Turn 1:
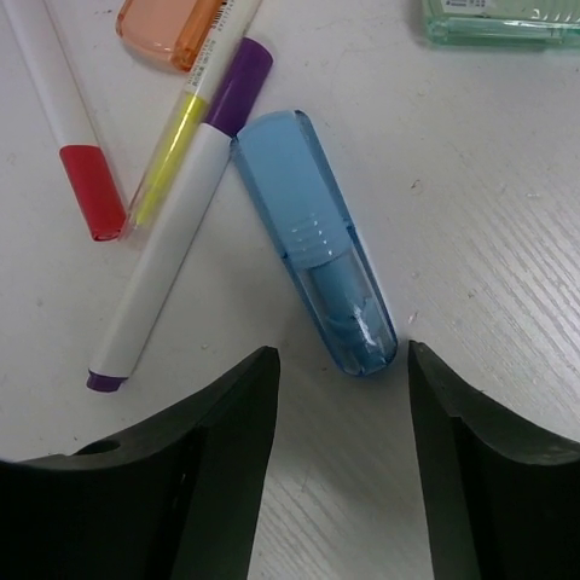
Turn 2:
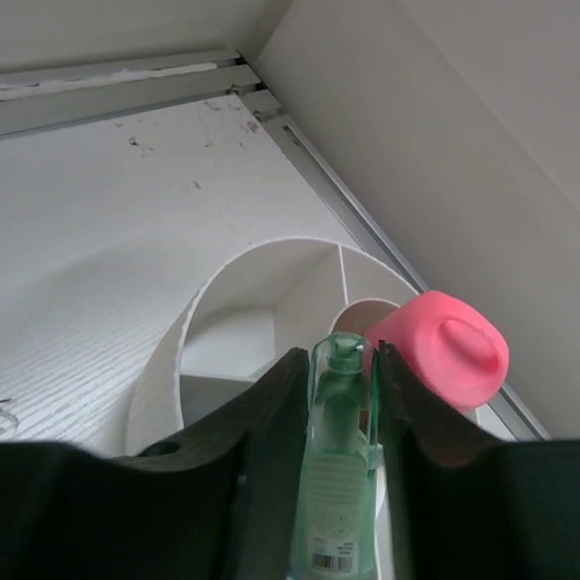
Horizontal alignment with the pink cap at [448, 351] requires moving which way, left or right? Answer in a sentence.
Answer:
For alignment with the pink cap at [448, 351], the direction of travel is right.
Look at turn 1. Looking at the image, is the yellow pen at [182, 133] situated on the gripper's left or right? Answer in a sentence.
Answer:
The side of the gripper that the yellow pen at [182, 133] is on is the left.
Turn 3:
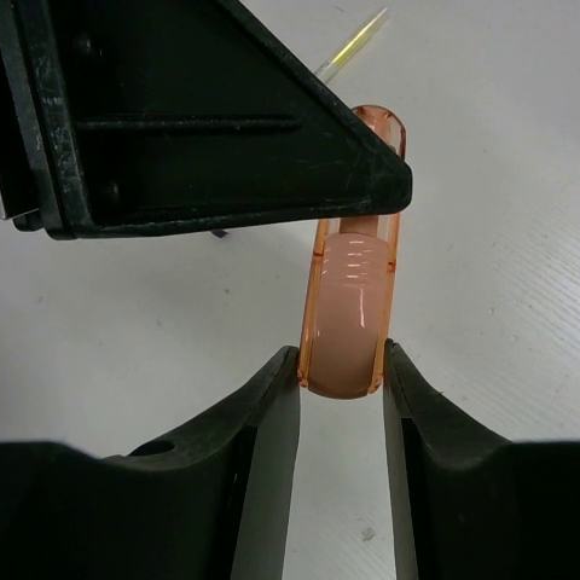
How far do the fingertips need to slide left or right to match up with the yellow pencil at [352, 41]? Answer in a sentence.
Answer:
Taken left-right from the claw, the yellow pencil at [352, 41] is located 0.1 cm right.
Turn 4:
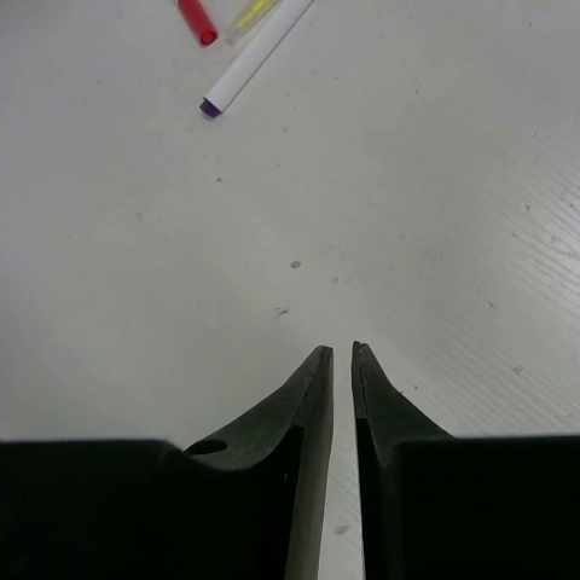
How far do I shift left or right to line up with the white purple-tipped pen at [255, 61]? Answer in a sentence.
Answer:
Relative to the jaws, the side-to-side position of the white purple-tipped pen at [255, 61] is 5.5 cm left.
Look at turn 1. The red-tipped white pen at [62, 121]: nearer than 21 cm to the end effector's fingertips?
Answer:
Yep
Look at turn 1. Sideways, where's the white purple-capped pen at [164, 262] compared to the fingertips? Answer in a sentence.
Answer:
The sideways correction needed to align the end effector with the white purple-capped pen at [164, 262] is 5.8 cm left.
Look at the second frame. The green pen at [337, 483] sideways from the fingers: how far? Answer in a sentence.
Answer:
Measured left/right from the fingertips, the green pen at [337, 483] sits 0.1 cm left.
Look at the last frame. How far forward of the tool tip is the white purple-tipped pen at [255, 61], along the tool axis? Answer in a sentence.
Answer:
The approach-axis offset between the TCP and the white purple-tipped pen at [255, 61] is 20.4 cm.
